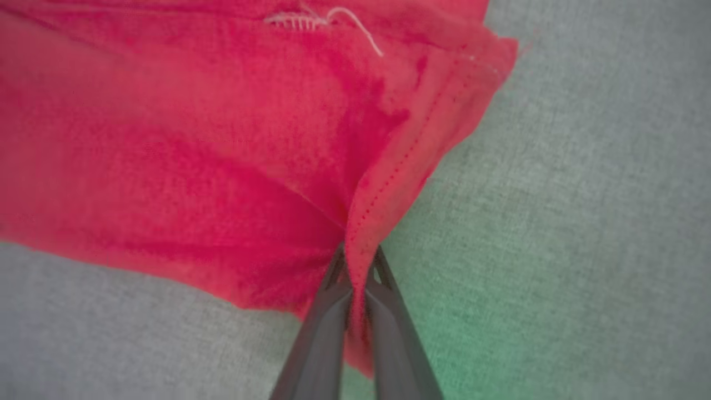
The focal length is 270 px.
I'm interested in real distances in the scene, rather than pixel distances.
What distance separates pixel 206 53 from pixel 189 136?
3.0 centimetres

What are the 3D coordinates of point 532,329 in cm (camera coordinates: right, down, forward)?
(6.6, 4.7, 9.8)

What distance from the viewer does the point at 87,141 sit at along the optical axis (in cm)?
9.4

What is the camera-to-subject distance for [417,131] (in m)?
0.086

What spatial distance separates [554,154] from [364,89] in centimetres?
7.5

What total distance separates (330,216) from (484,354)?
0.246ft

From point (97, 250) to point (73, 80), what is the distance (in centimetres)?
6.1

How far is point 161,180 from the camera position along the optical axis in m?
0.095

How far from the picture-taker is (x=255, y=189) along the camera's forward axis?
9.4cm

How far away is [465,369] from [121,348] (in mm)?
128

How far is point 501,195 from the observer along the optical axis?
0.099 metres

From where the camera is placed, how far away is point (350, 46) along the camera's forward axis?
0.094m

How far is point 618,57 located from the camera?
10.4 centimetres

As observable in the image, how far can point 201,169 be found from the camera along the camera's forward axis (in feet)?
0.310

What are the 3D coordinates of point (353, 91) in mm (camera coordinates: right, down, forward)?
(0, -38, 94)

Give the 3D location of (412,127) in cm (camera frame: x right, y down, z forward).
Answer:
(1.9, -2.3, 8.7)

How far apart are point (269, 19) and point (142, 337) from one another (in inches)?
4.91

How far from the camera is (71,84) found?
93 millimetres
